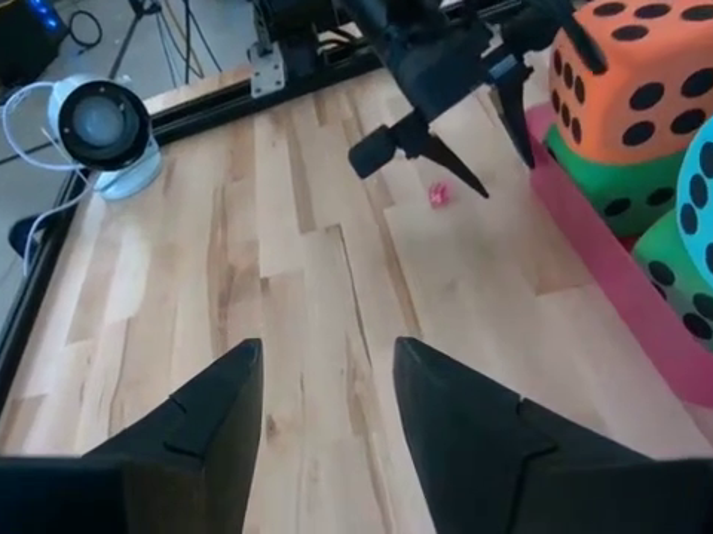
**Question:** How close are the fingertips to the orange die near (678, 43), distance-wise? Reply in plain English.
**Answer:** 28.0 centimetres, roughly.

**Question:** Lateral offset, tool tip to the green die near (629, 192)? Reply in plain English.
**Answer:** Best guess: 22.4 centimetres right.

**Question:** How far away along the pointing direction is the green die near (629, 192) from the gripper fingertips? Reply in plain English.
**Answer:** 23.1 centimetres from the fingertips.

